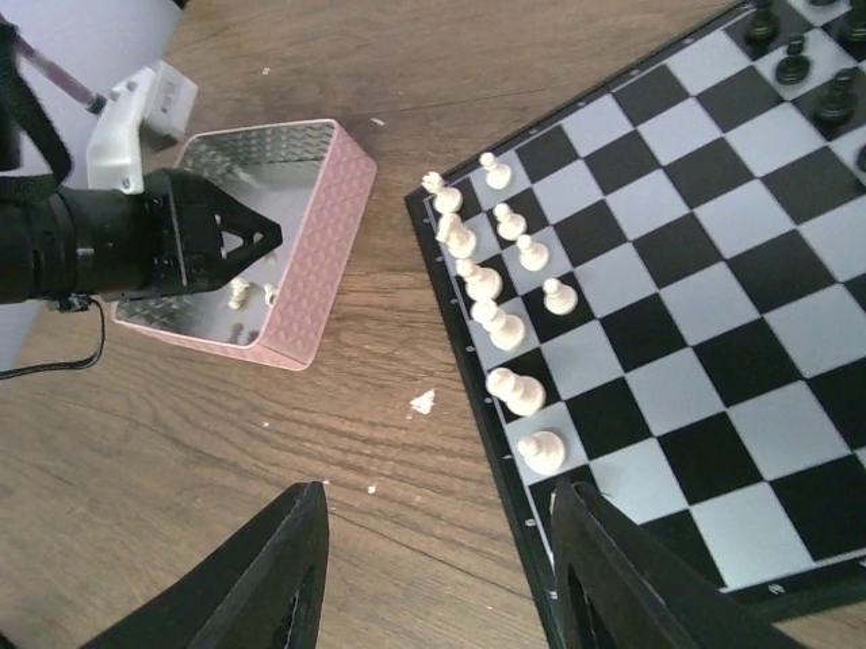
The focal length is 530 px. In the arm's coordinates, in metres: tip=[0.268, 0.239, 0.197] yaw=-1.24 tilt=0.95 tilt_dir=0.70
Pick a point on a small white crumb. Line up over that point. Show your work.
Small white crumb: at (422, 399)
Going straight down, the gripper lands at: (609, 543)
Offset right in the picture ≈ -0.100 m
Offset up in the picture ≈ 0.082 m
Picture right, in the arm's axes = (cos(yaw), sin(yaw)) = (cos(-1.24), sin(-1.24)) = (0.325, -0.946)
Picture up, in the arm's axes = (-sin(yaw), cos(yaw)) = (0.946, 0.325)
Move = offset right · picture right + offset up · picture up = -0.100 · (0.325, -0.946) + 0.082 · (0.946, 0.325) = (0.045, 0.121) m
New position = tip + move = (0.268, 0.239) + (0.045, 0.121) = (0.313, 0.360) m
Length of the move = √(0.045² + 0.121²) = 0.129 m
Lined up already (within 0.02 m)? 0.129 ≥ 0.02, so no
